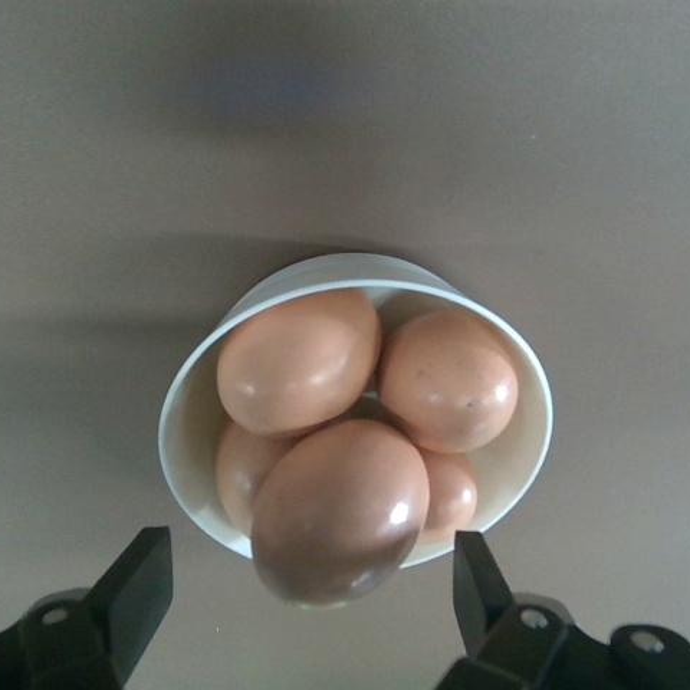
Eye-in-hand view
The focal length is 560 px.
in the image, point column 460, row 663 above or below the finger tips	Below
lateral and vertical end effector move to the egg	Right 0.3in, up 0.8in
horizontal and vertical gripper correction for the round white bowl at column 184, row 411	Left 1.5in, up 1.6in
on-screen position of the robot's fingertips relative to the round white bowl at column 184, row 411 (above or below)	Below
